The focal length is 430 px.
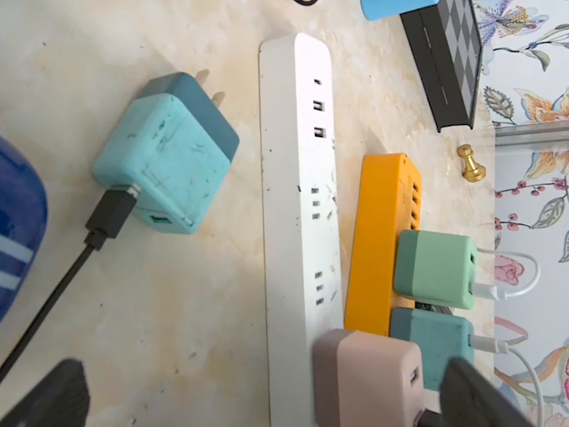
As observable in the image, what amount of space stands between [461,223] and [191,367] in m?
0.49

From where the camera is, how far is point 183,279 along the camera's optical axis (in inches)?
7.47

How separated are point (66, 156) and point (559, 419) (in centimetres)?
81.0

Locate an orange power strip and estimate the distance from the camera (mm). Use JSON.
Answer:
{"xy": [384, 218], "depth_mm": 317}

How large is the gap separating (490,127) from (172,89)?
781 millimetres

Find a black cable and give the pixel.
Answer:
[43,318]

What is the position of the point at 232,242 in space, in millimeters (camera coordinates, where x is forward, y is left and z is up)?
(216, 26, -12)

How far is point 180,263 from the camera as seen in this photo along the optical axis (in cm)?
18.8

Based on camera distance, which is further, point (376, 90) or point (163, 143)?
point (376, 90)

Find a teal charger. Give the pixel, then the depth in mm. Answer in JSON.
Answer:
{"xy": [163, 156], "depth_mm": 146}

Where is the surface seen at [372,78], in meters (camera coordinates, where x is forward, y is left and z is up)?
(0.363, -0.075, 0.110)

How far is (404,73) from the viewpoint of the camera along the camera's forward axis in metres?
0.43

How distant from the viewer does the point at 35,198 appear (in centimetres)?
11.1

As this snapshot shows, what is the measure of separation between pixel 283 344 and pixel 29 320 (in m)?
0.13

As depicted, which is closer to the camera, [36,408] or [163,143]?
[36,408]

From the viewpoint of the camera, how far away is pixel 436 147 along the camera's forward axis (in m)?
0.51

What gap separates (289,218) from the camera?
0.23 meters

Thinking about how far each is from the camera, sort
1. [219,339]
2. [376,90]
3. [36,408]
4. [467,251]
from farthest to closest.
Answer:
1. [376,90]
2. [467,251]
3. [219,339]
4. [36,408]

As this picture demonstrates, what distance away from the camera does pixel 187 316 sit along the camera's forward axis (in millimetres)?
192

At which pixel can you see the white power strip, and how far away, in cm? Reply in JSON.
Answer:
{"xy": [298, 178], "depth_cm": 22.1}

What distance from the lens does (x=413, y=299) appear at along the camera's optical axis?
11.88 inches
